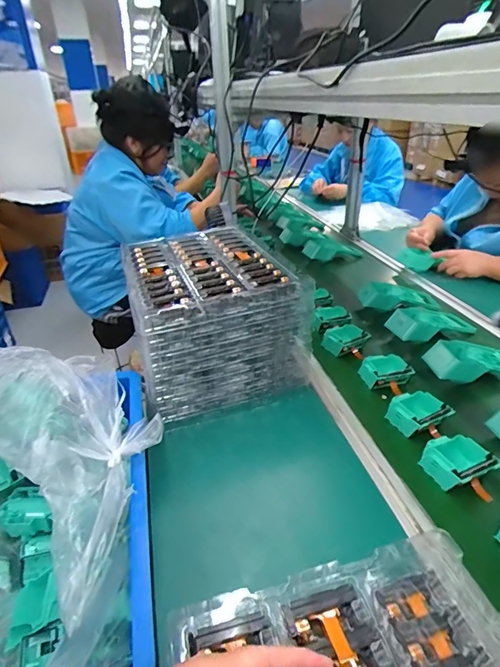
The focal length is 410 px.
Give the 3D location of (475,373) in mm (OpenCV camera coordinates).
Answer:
(408, 72, 734)

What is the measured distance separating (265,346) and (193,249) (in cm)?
30.8

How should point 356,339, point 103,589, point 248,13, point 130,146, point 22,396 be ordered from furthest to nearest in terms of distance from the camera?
point 130,146
point 248,13
point 356,339
point 22,396
point 103,589

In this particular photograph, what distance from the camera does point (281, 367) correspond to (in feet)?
2.297

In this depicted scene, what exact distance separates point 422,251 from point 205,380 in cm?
88.3

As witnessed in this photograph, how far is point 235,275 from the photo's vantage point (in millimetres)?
698

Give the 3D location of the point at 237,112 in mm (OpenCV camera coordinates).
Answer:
(-36, -659, 1236)

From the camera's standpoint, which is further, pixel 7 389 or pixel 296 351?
pixel 296 351

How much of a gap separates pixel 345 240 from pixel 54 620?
1.451 metres

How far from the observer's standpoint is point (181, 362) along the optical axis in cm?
62.9

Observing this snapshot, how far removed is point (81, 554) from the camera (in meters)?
0.412

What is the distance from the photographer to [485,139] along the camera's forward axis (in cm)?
105.1

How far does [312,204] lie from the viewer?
2090 millimetres

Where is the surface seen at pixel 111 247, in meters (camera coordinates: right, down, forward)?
(-0.494, -0.307, 1.473)

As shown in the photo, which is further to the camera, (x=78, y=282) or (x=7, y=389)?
(x=78, y=282)

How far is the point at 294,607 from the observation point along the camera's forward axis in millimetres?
351

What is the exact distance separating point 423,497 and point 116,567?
42.8 cm

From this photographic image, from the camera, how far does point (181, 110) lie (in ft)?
7.001

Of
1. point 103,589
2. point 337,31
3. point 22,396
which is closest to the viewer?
point 103,589

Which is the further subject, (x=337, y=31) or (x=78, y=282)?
(x=78, y=282)

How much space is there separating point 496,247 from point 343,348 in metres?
0.669

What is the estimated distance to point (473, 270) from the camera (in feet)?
3.750

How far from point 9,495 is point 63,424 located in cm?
12.9
